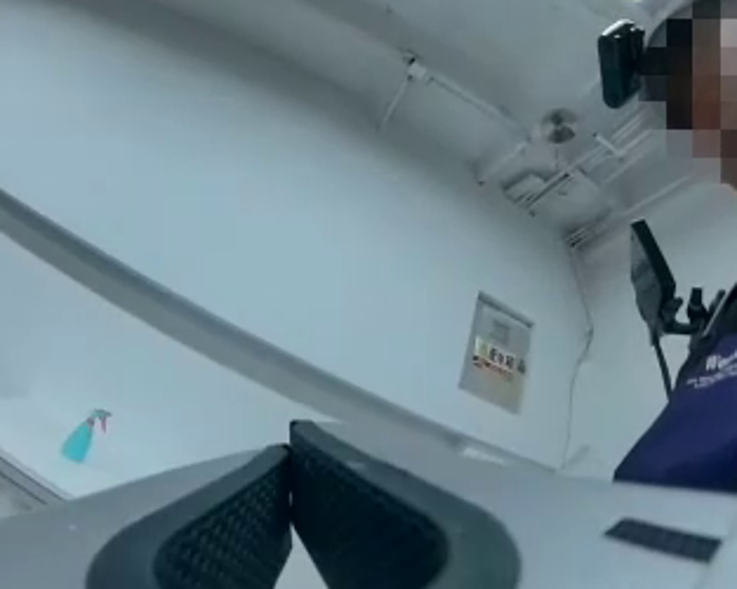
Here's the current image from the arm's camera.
### What is the distance between the camera and the bottle? Use a full sentence.
The range from the camera to the bottle is 0.89 meters.

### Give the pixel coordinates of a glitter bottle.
This photo doesn't show any glitter bottle.

